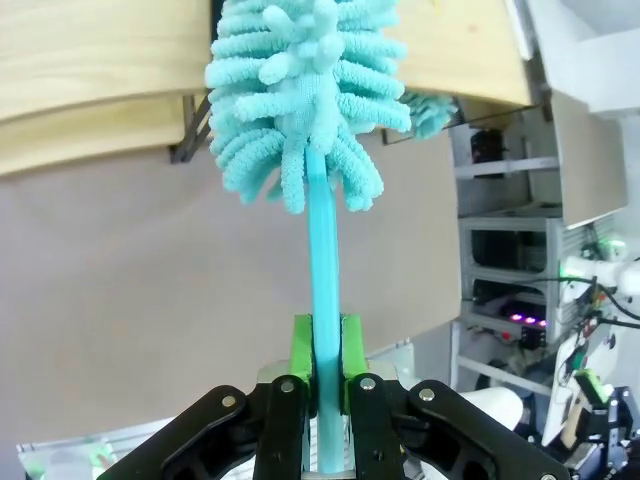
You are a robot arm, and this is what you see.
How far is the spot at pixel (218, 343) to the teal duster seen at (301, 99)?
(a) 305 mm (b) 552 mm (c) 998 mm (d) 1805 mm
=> (b) 552 mm
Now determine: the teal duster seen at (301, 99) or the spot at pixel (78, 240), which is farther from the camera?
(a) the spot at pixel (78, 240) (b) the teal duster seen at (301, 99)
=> (a) the spot at pixel (78, 240)
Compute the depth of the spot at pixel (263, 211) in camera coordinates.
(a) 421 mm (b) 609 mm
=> (b) 609 mm
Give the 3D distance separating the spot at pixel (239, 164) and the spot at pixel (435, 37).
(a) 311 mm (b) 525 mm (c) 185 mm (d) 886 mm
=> (a) 311 mm
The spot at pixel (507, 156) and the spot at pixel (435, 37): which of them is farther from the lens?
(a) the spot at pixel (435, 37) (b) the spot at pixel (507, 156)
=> (b) the spot at pixel (507, 156)
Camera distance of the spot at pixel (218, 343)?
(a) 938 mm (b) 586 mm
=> (b) 586 mm
